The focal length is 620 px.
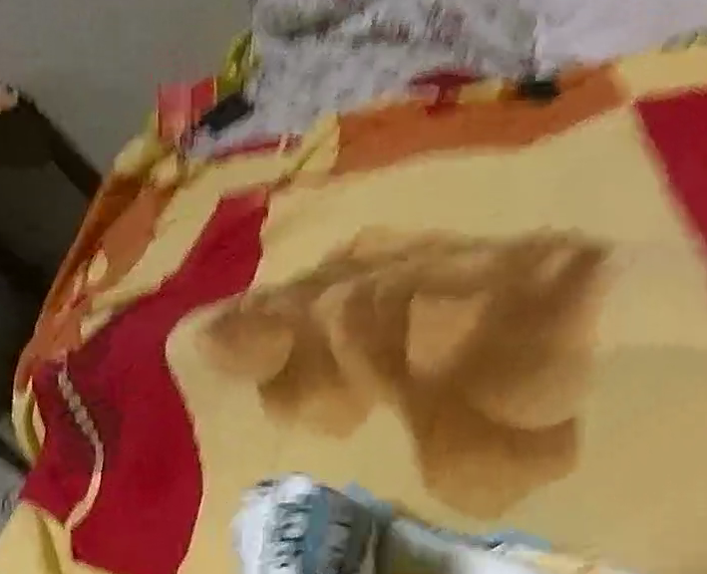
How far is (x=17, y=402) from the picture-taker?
1.804 ft

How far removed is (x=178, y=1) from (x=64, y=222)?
0.913 meters

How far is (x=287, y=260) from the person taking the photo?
0.383 metres

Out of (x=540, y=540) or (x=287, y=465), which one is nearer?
(x=540, y=540)

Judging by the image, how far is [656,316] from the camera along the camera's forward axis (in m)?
0.166

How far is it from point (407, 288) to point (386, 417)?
0.048 metres

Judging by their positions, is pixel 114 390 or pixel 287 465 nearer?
pixel 287 465

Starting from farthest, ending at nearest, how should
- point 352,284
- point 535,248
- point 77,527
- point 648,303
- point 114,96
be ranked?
1. point 114,96
2. point 77,527
3. point 352,284
4. point 535,248
5. point 648,303

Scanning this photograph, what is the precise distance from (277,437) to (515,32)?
22.67 inches

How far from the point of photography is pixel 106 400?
35.9 cm

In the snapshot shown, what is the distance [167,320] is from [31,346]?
370 millimetres

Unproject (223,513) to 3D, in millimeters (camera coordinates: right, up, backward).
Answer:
(-61, -107, -272)

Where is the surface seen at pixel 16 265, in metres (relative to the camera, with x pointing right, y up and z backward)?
(-1.265, 0.144, -2.104)

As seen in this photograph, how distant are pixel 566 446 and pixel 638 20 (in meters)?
0.493

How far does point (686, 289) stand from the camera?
16.4 cm

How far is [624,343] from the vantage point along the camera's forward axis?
0.560 feet

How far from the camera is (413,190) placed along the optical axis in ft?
1.195

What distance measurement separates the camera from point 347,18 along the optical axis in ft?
2.610

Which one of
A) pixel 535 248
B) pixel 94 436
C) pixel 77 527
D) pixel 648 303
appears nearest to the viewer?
pixel 648 303

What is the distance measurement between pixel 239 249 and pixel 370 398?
214mm

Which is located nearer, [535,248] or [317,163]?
[535,248]

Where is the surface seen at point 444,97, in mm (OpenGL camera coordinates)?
(68, 141, -432)

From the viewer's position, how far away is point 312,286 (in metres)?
0.277
